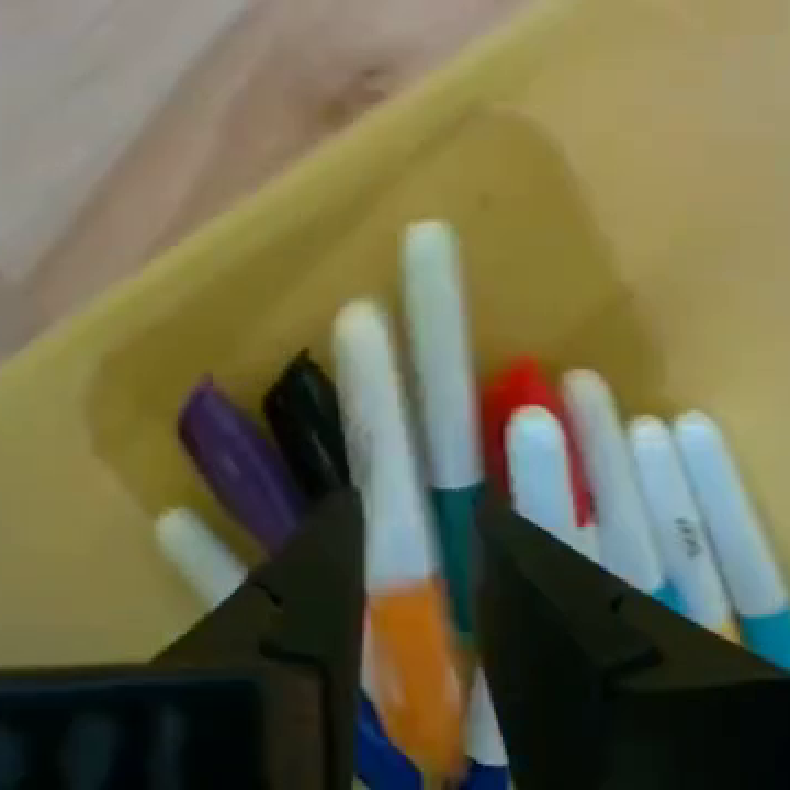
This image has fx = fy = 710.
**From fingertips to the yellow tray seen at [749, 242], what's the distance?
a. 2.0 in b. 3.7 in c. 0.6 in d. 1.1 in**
b

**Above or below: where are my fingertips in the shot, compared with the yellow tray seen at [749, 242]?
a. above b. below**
b

